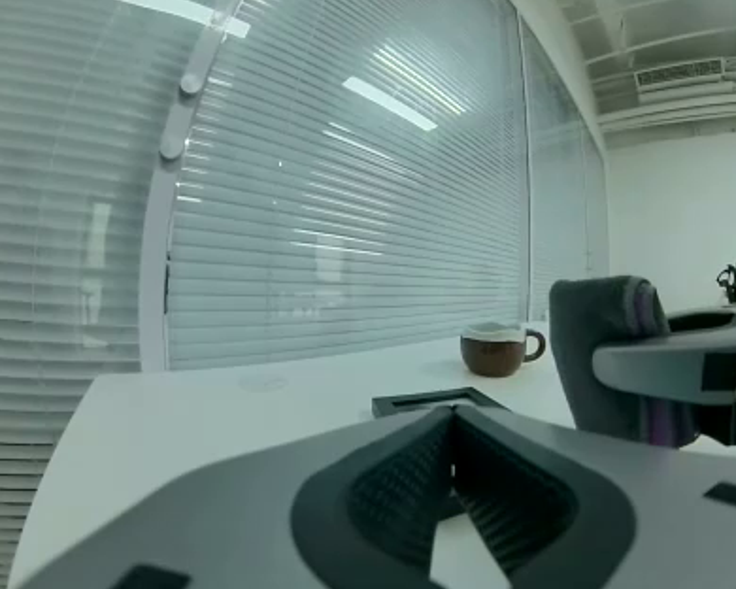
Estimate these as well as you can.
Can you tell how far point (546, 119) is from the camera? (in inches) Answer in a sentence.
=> Point (546, 119) has a depth from the camera of 40.3 in.
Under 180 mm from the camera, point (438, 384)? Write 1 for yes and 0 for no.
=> 0
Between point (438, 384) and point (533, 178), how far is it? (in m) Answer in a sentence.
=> Measured in 3D, the distance from point (533, 178) to point (438, 384) is 0.968 m.
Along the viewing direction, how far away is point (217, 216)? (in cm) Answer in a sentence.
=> Looking through the camera, point (217, 216) is about 38.1 cm away.
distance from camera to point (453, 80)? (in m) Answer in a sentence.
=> In camera coordinates, point (453, 80) has a depth of 0.635 m.
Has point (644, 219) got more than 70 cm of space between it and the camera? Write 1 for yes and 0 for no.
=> 1
